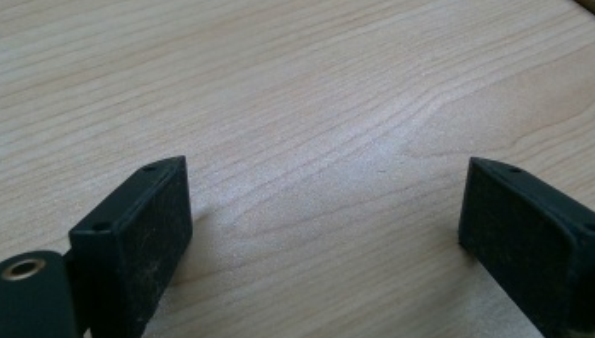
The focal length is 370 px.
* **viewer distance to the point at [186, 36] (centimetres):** 14.4
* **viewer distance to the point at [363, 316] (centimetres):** 10.2
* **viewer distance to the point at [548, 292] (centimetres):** 6.8
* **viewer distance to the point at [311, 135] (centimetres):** 12.6
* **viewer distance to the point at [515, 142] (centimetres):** 12.7
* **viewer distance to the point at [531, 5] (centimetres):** 15.8
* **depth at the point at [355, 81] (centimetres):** 13.7
